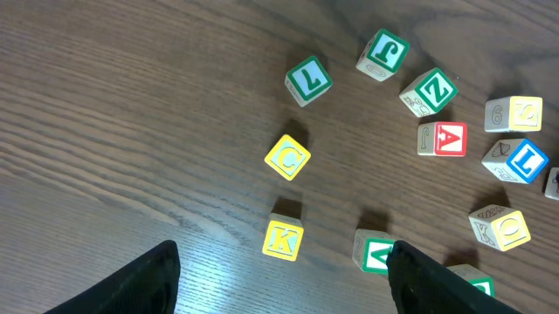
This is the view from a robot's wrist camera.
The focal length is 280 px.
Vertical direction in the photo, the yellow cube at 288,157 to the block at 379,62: up.
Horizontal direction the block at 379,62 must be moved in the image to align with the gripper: left.
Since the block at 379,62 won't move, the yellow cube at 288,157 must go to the right in the image to meet it.
